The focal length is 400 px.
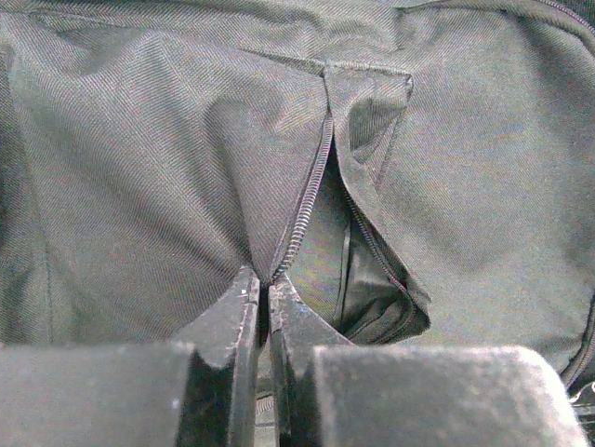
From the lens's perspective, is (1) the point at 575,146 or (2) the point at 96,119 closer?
(2) the point at 96,119

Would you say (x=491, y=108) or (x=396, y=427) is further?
(x=491, y=108)

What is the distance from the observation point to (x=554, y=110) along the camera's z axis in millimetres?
240

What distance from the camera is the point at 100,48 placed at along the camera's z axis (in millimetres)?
166

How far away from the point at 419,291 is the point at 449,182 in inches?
2.58

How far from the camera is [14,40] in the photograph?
159 mm

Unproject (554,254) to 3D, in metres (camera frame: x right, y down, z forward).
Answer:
(0.166, 0.020, 0.269)

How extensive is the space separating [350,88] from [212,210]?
0.275 ft

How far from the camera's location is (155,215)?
0.571 ft

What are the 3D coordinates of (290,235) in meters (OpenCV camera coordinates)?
(-0.003, 0.004, 0.140)

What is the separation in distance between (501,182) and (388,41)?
0.363ft

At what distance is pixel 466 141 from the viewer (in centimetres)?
23.4

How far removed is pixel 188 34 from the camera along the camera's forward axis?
0.575 feet

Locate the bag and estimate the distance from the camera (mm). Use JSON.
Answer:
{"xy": [116, 157], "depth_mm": 165}

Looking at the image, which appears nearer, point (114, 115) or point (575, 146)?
point (114, 115)

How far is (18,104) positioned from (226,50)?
94 mm

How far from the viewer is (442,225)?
0.800 feet

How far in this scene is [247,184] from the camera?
0.16 metres
